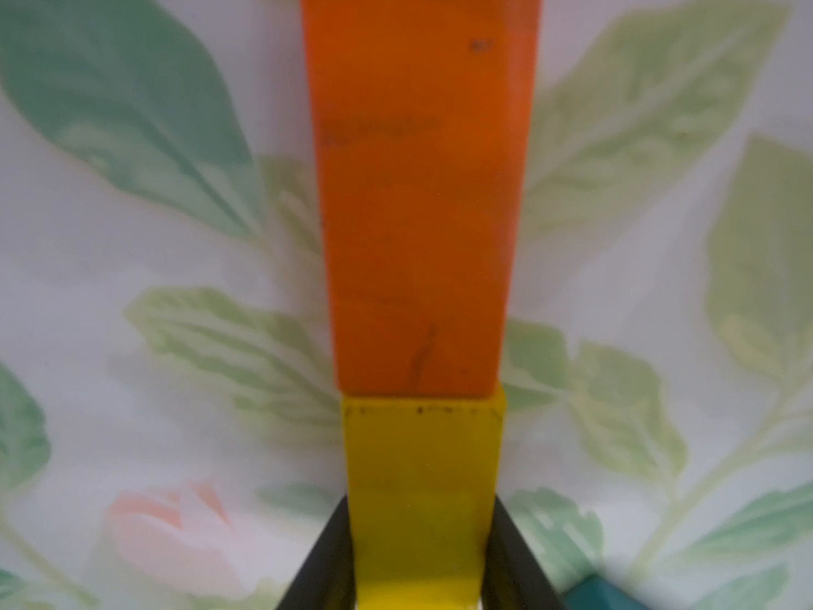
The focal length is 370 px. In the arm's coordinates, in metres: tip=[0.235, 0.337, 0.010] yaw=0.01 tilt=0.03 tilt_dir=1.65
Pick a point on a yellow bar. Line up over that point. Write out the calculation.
Yellow bar: pixel (423, 495)
Spot straight below the gripper: (422, 499)
Error right in the picture ≈ 0.000 m
Error up in the picture ≈ 0.019 m
Picture right, in the arm's axes = (cos(yaw), sin(yaw)) = (cos(0.01), sin(0.01)) = (1.000, 0.010)
Picture up, in the arm's axes = (-sin(yaw), cos(yaw)) = (-0.010, 1.000)
Move = error right × picture right + error up × picture up = 0.000 × (1.000, 0.010) + 0.019 × (-0.010, 1.000) = (0.000, 0.019) m
New position = tip + move = (0.235, 0.337) + (0.000, 0.019) = (0.235, 0.356) m
Length of the move = √(0.000² + 0.019²) = 0.019 m
Lined up before moving (within 0.02 m)? 0.019 < 0.02, so yes
